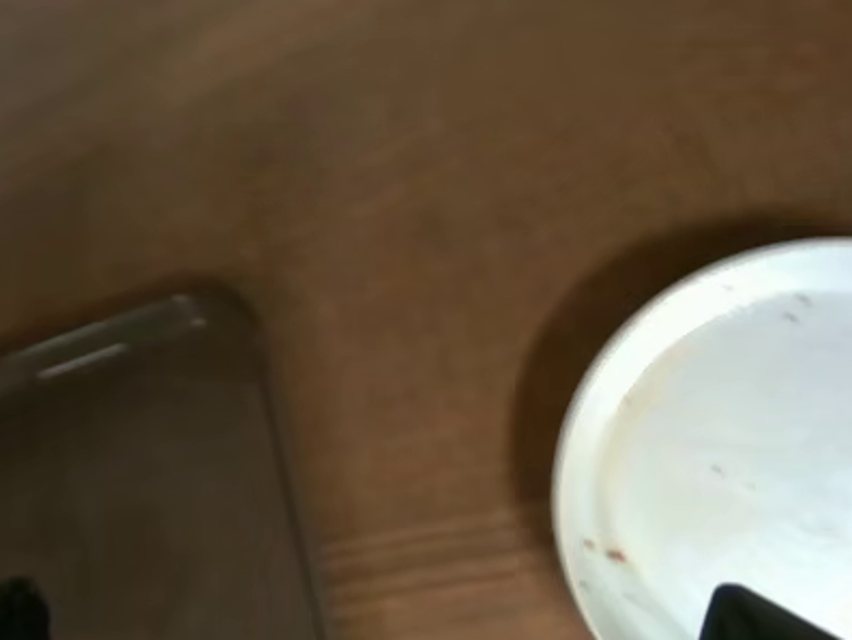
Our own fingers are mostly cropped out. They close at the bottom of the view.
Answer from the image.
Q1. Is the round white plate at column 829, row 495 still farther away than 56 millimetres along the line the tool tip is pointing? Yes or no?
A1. yes

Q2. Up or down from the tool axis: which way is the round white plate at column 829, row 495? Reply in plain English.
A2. In the gripper's frame, the vertical direction toward the round white plate at column 829, row 495 is down.

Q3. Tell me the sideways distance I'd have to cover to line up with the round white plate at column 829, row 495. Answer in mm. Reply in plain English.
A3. For the round white plate at column 829, row 495: 168 millimetres to the right.

